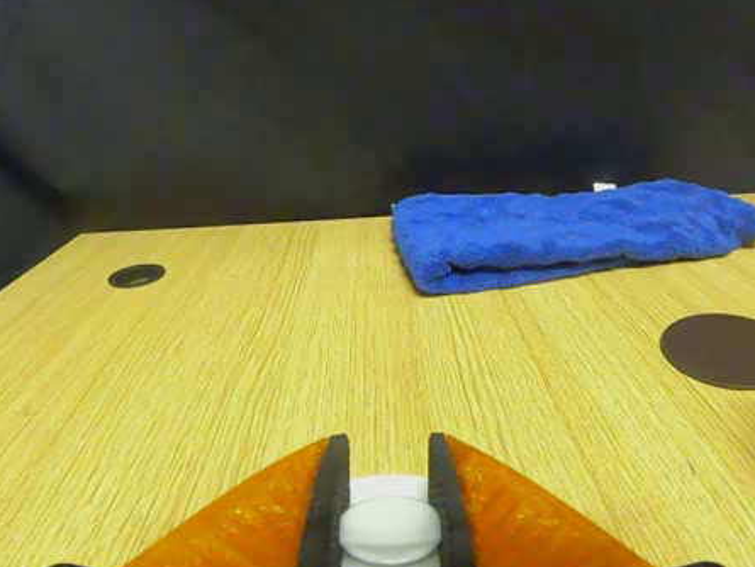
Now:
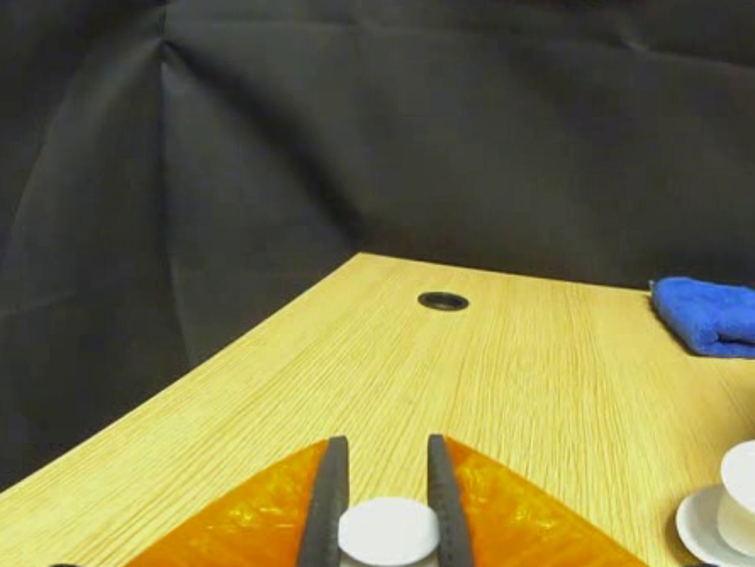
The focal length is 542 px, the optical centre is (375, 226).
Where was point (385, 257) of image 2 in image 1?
[104, 233]
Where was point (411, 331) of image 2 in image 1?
[77, 321]
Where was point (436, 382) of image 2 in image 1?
[72, 382]
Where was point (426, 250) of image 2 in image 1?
[143, 217]
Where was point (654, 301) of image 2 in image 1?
[393, 229]
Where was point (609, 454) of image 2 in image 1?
[233, 464]
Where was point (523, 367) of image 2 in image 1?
[182, 347]
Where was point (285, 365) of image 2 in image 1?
out of view
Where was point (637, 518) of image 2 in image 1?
out of view
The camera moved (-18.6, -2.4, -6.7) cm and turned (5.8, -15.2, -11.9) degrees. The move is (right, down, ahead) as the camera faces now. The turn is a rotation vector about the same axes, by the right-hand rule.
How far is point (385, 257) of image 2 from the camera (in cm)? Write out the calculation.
In image 1: (104, 233)
Lens distortion: too large to triangulate
Depth ≈ 74.5 cm
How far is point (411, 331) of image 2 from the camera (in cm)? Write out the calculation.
In image 1: (77, 321)
Lens distortion: too large to triangulate
Depth ≈ 51.0 cm
